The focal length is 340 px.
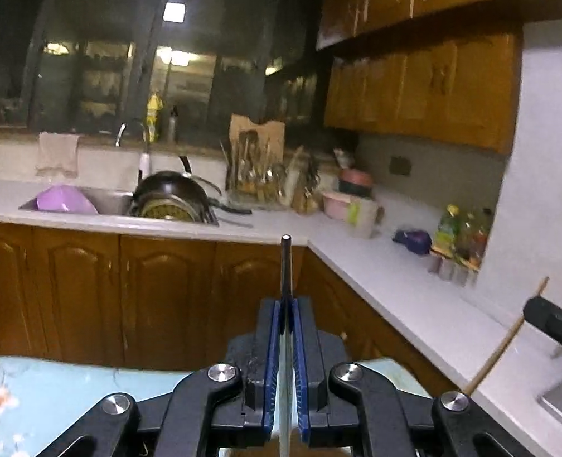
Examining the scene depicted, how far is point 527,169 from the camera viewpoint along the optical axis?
0.760 metres

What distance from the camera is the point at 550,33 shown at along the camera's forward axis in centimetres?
62.2

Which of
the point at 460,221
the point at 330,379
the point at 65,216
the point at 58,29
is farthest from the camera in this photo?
the point at 58,29

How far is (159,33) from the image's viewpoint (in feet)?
5.129

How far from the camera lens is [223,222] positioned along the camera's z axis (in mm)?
1349

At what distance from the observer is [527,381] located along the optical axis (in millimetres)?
540

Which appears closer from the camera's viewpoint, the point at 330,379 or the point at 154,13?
the point at 330,379

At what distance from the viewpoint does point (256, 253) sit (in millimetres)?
1307

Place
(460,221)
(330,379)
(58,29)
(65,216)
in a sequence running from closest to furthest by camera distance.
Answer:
(330,379) → (65,216) → (460,221) → (58,29)

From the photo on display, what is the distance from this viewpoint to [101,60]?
4.940 ft

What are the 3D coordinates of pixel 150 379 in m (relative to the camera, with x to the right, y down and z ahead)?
(-0.224, 0.261, 0.521)

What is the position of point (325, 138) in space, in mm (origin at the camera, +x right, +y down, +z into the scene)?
(264, -537, 1994)

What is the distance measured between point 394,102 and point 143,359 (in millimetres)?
1490

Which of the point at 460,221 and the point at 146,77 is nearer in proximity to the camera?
the point at 460,221

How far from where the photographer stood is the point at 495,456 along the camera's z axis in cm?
5.0

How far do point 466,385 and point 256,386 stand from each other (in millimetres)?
659

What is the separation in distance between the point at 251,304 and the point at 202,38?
1403 millimetres

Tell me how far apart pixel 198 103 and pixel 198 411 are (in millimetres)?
1853

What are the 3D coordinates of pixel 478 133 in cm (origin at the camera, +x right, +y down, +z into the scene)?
(58.9, -28.1, 87.7)

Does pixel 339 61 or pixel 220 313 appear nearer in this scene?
pixel 220 313

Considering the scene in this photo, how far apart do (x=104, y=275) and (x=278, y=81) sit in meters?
1.376

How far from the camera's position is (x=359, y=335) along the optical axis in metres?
0.955

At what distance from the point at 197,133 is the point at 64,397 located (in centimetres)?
154.9
